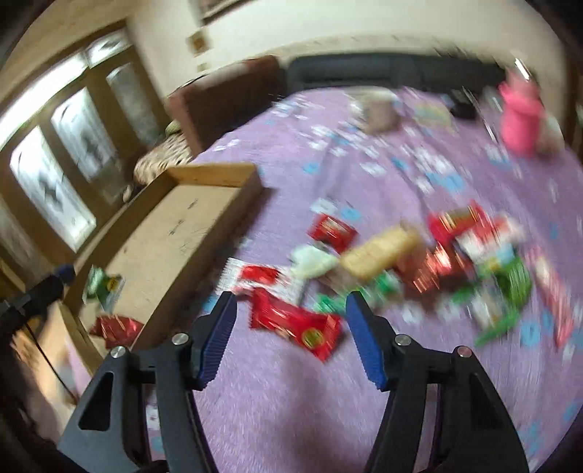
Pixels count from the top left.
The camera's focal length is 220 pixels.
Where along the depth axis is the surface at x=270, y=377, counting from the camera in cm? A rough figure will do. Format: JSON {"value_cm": 14}
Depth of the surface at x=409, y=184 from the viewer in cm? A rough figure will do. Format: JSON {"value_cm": 22}
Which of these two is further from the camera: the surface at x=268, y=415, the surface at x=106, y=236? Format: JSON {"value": "surface at x=106, y=236"}
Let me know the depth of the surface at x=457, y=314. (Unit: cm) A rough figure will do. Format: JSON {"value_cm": 12}
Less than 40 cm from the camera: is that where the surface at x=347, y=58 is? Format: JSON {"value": false}
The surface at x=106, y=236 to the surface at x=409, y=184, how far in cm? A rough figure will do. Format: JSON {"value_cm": 42}
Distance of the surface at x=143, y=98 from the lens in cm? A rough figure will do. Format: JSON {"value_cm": 212}
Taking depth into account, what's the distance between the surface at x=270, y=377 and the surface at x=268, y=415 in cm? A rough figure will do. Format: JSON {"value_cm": 3}
